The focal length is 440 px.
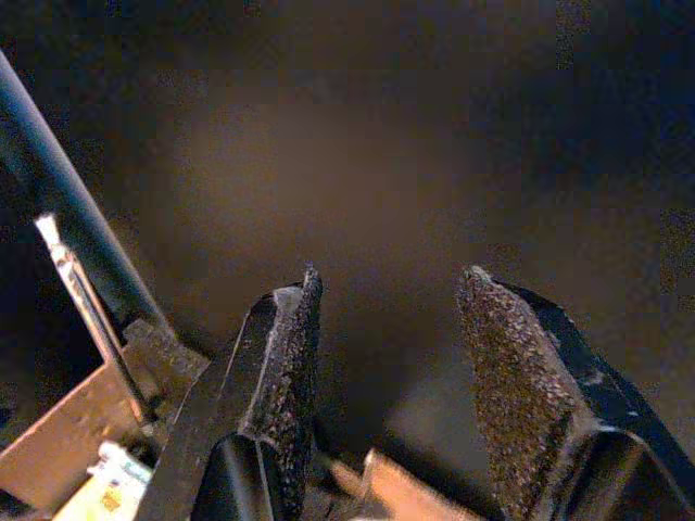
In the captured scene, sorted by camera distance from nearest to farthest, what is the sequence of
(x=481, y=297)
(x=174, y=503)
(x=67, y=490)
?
(x=174, y=503) → (x=481, y=297) → (x=67, y=490)

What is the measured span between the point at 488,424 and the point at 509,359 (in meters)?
0.022

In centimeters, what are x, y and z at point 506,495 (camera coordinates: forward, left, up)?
(7.9, -2.9, -4.3)

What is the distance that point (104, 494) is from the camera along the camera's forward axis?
21.80 inches

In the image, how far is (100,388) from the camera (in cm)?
56.6

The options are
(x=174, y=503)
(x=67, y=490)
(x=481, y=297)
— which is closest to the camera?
(x=174, y=503)

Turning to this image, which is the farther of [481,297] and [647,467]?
[481,297]

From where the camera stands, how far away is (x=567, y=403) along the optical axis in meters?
0.064

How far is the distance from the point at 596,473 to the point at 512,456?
0.018m

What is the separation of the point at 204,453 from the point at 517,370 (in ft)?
0.169

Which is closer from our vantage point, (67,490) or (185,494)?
(185,494)

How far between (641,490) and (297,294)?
0.204 ft

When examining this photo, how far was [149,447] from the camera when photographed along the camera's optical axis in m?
0.612

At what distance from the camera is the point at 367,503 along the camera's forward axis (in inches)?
15.85

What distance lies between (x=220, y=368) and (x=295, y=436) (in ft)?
0.057

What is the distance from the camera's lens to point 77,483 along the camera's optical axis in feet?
1.833

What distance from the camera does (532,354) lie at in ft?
0.235

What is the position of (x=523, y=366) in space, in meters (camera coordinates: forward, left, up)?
(0.073, -0.030, -0.018)

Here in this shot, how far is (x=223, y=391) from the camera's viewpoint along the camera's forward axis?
0.068 meters

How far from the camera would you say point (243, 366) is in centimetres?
7.1

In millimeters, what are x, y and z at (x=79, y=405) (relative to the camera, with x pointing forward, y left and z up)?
(549, 329, -186)
